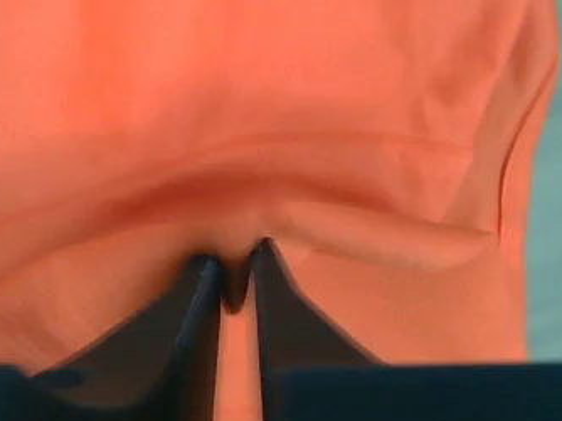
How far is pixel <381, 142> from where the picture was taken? about 0.205 m
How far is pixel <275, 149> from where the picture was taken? about 0.199 m
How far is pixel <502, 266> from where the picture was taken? about 0.221 m
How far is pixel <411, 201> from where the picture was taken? about 0.209 m
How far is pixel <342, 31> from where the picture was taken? about 0.195 m
